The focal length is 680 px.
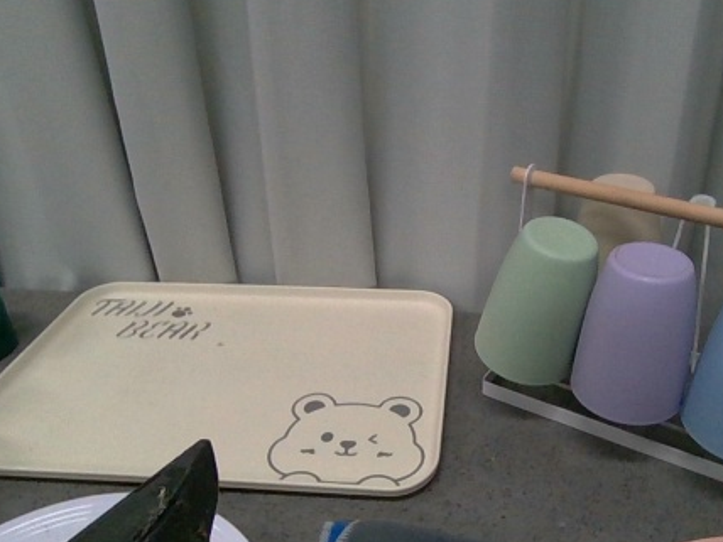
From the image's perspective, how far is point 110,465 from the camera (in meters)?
0.51

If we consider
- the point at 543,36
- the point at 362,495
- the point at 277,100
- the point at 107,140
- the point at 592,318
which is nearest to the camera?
the point at 592,318

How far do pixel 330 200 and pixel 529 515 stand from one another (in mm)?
341

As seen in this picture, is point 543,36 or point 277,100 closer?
point 543,36

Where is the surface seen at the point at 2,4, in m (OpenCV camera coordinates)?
(-0.299, -0.223, 0.602)

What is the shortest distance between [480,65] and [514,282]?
0.20 m

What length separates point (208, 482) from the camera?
0.320 ft

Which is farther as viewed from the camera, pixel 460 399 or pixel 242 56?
pixel 242 56

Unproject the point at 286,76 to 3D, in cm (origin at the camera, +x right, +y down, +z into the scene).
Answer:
(-6.1, -16.1, 57.7)

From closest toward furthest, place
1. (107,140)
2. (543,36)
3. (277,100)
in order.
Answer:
1. (543,36)
2. (277,100)
3. (107,140)

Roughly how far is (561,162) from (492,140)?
8.9cm

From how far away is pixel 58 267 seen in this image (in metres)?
0.77

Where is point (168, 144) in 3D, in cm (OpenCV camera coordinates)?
(-17.4, -11.4, 63.5)

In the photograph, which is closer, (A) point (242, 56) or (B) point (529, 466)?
(B) point (529, 466)

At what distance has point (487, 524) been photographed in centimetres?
43.4

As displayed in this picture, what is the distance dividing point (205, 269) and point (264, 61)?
0.24 meters

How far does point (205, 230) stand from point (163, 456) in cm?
25.4

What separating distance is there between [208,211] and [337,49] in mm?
213

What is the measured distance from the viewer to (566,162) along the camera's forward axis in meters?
0.63

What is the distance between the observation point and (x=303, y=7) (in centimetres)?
54.8

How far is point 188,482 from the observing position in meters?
0.09

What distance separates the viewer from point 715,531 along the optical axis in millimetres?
413

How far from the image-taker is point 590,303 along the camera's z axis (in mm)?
440
